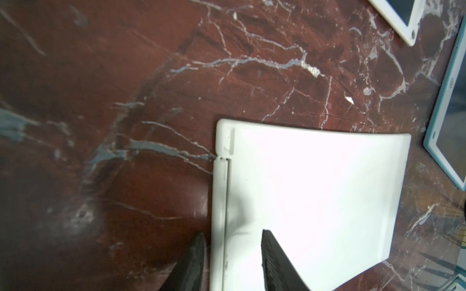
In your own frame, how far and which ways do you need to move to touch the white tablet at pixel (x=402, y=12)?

About 15.8 cm to the right, 12.2 cm up and 12.5 cm forward.

